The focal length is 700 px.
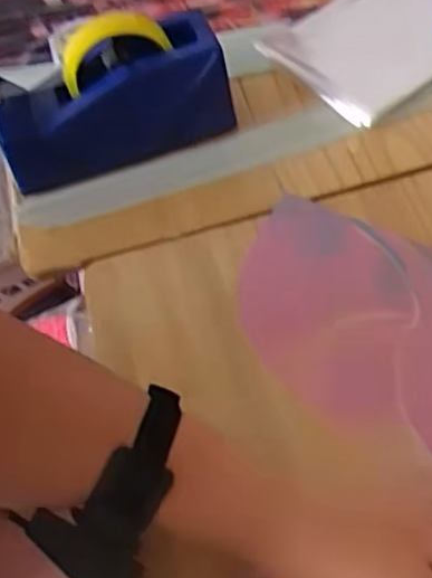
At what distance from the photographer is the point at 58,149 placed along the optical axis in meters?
0.603

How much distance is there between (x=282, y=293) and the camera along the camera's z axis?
554 millimetres

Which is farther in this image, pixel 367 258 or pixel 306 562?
pixel 367 258

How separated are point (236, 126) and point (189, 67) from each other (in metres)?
0.091

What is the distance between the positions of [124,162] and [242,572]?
13.89 inches

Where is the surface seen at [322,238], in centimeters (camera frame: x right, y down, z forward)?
(8.8, -4.2, 57.2)

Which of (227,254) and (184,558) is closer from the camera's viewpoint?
(184,558)

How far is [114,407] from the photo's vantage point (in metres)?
0.409

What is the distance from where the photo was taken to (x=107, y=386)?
0.416 metres

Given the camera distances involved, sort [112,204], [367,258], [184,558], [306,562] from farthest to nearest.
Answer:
[112,204] → [367,258] → [184,558] → [306,562]

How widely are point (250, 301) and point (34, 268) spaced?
0.185 metres

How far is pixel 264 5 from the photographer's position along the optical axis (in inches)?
28.34

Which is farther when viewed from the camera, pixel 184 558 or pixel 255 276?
pixel 255 276

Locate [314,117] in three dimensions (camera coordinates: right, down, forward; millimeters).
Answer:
(92, -160, 636)

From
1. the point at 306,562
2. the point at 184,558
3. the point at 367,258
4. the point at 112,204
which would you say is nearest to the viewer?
the point at 306,562

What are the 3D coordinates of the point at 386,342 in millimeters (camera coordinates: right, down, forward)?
(128, 40, 520)

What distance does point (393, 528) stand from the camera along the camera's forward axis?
0.400 metres

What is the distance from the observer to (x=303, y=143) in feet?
2.062

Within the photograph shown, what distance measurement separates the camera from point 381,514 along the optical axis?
40.5 cm

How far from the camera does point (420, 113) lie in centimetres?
62.8

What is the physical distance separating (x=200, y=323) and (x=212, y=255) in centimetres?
6.1

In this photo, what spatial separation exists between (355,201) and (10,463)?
1.146 ft

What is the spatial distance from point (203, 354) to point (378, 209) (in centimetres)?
19.6
